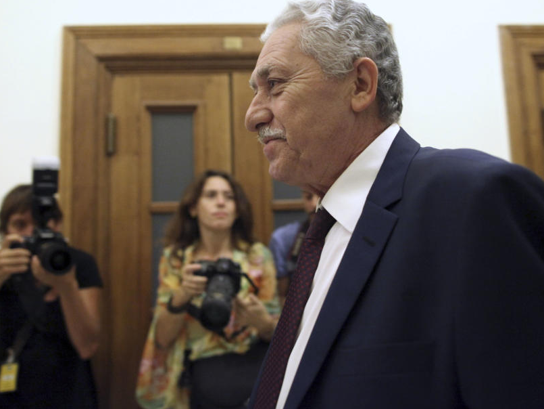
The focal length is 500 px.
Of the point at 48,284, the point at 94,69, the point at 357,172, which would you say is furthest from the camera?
the point at 94,69

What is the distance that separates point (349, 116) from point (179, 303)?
97 centimetres

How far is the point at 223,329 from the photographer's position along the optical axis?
1.57m

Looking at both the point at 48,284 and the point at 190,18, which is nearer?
the point at 48,284

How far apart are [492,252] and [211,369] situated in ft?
3.76

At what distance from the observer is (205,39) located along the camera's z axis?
211 cm

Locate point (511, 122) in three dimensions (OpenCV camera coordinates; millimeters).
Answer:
(1019, -347, 2159)

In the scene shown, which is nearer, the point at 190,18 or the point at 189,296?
the point at 189,296

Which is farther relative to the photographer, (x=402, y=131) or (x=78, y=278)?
(x=78, y=278)

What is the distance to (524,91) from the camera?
7.21ft

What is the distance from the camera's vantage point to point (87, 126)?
202cm

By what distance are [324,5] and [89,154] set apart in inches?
56.9

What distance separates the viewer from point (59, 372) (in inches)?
56.6

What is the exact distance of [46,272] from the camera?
1.39 m

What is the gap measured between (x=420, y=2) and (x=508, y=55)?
1.54 feet

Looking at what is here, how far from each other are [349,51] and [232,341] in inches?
41.7

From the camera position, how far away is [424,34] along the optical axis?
207 centimetres

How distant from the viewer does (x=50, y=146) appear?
2016 mm

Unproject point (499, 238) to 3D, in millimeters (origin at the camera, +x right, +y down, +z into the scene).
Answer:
(258, 38, 575)

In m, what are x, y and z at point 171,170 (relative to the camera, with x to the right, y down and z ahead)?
(-0.43, -0.15, 2.14)

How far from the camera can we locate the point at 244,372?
1.53 m

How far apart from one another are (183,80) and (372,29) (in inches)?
56.9

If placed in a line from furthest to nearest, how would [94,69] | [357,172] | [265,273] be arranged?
[94,69] > [265,273] > [357,172]
